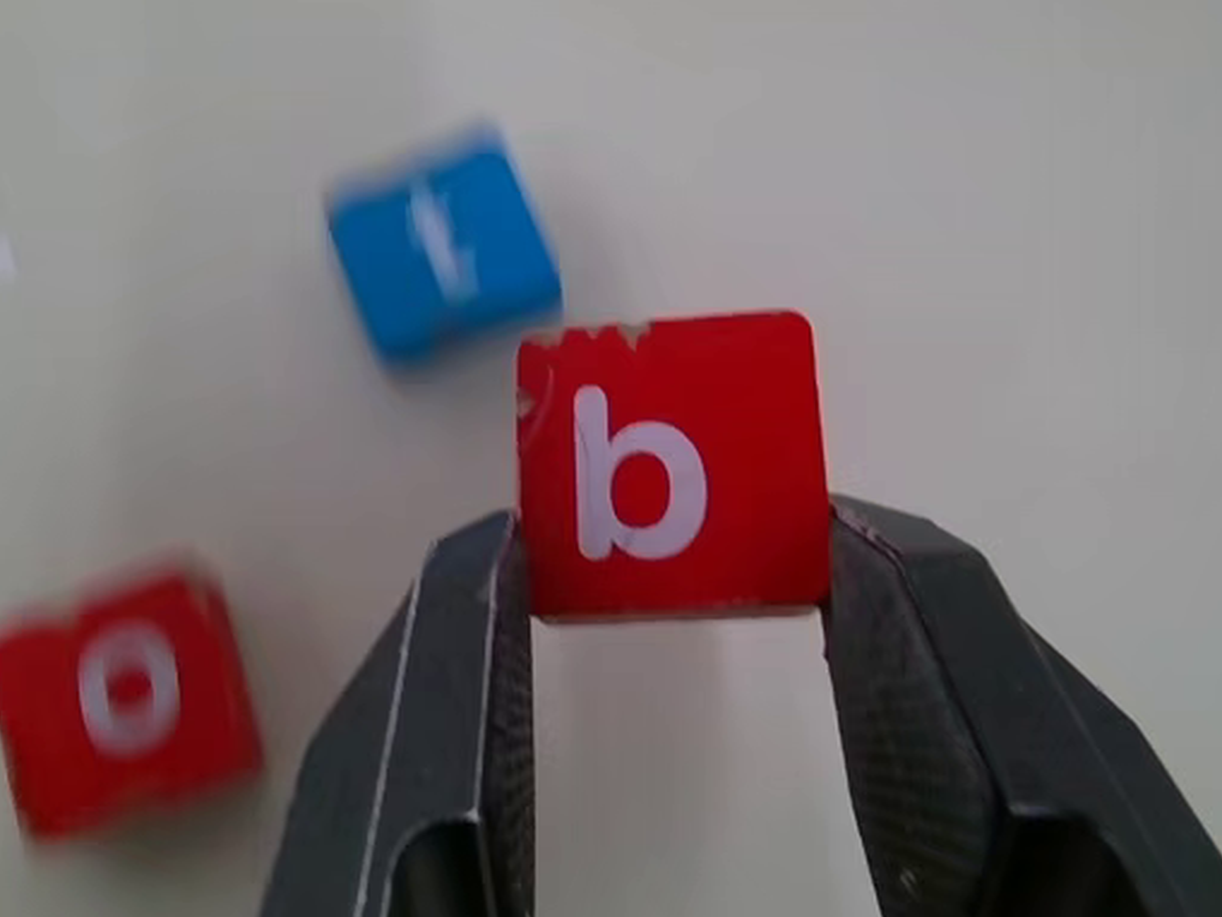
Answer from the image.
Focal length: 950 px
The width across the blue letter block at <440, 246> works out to 29 mm.
